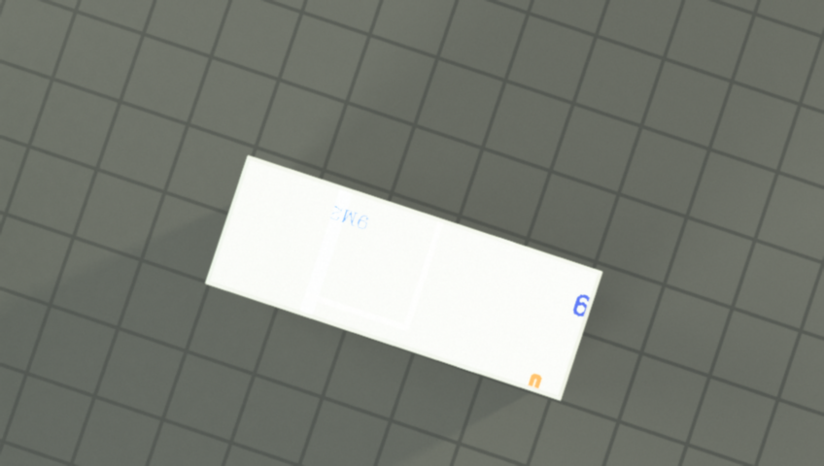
[request] Find the depth of the spot at (337, 387).
[reply] Somewhere near 549 mm.
[request] how far between the spot at (481, 207) and the box seen at (403, 278)
[reply] Just about 94 mm.
[request] How far away does the spot at (663, 311) sit from the point where this was shot?
[reply] Its depth is about 549 mm.
[request] Depth of the box seen at (403, 278) from the viewer?
[reply] Its depth is about 459 mm.
[request] Depth order question: does the spot at (636, 116) come after the spot at (446, 251) going away from the camera? Return a boolean.
[reply] True
[request] Figure out whether the spot at (481, 207) or the spot at (303, 195) is nearer the camera.
[reply] It's the spot at (303, 195).
[request] Estimate how far from the lens the spot at (302, 233) is.
[reply] I'd say 459 mm.
[request] Roughly how far is the spot at (663, 311) from the spot at (636, 116) in the actual scene?
[reply] 45 mm
